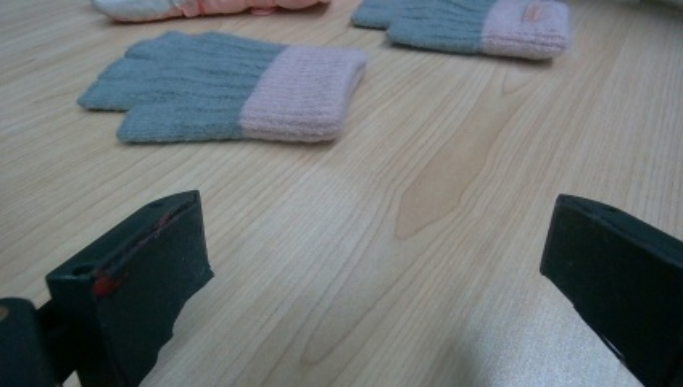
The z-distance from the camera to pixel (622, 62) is 0.24 m.
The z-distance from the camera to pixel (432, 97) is 0.21 m.
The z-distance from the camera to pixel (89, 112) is 0.20 m.
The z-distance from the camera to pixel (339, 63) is 0.20 m.
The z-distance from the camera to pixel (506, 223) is 0.15 m.
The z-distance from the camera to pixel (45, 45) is 0.26 m.
